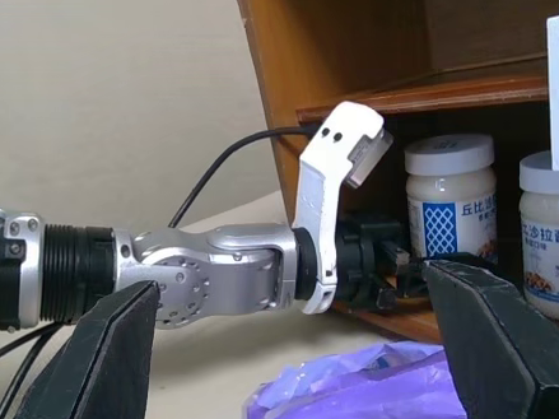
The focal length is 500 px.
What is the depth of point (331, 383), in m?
0.213
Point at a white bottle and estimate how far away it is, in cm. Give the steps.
Position in the image: (451, 185)
Edges: (450, 135), (450, 252)
Apparent size = 252 − 135 = 117 px
Actual size ≈ 7.2 cm
Depth = focal length × actual size / apparent size = 500 × 7.2 / 117 = 30.8 cm
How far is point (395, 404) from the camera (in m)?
0.191
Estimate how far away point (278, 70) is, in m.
0.358
